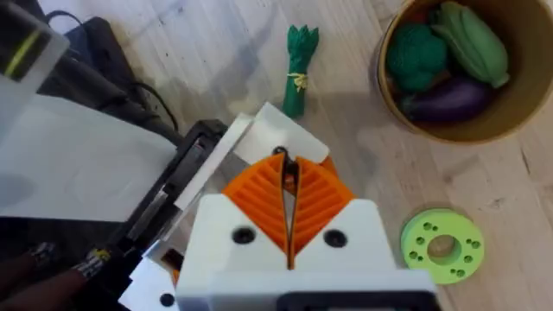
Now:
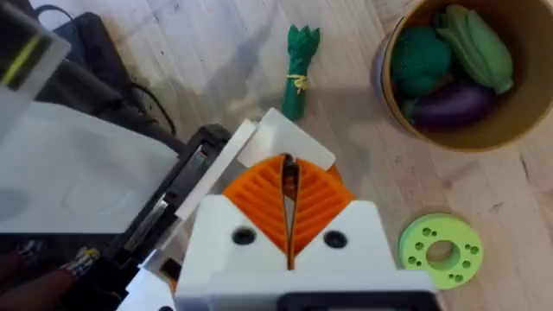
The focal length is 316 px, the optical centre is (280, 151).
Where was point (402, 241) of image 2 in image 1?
[403, 236]
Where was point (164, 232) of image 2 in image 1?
[166, 223]
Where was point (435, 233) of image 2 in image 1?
[436, 228]
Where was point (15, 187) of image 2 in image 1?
[26, 174]
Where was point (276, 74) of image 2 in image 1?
[277, 75]
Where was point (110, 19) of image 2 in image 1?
[117, 23]
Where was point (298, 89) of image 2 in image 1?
[298, 87]
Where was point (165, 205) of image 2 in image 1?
[165, 195]
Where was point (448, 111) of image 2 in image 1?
[445, 106]
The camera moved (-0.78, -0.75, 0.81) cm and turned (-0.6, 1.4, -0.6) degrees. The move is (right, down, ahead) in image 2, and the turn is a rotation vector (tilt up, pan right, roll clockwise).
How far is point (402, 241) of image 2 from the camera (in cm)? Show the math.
Same point in image 1: (403, 236)
Lens distortion: small
Without the rotation = (403, 236) rotated by (0.6, -1.4, 0.6) degrees = (393, 233)
Parallax in x = 393 - 402 = -9 px, too small to triangulate
Depth by eye ≈ 37.0 cm
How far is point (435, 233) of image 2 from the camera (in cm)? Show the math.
Same point in image 1: (436, 228)
Lens distortion: small
Without the rotation = (436, 228) rotated by (0.6, -1.4, 0.6) degrees = (425, 225)
Parallax in x = 425 - 435 = -10 px
Pixels from centre = 425 - 280 = 145 px
Depth = (focal length × move right - pixels from centre × move ahead) / parallax = (316 × (-0.78) - 145 × 0.81) / (-10) = (-246.48 - 117.45) / (-10) = -363.93 / (-10) = 36.4 cm
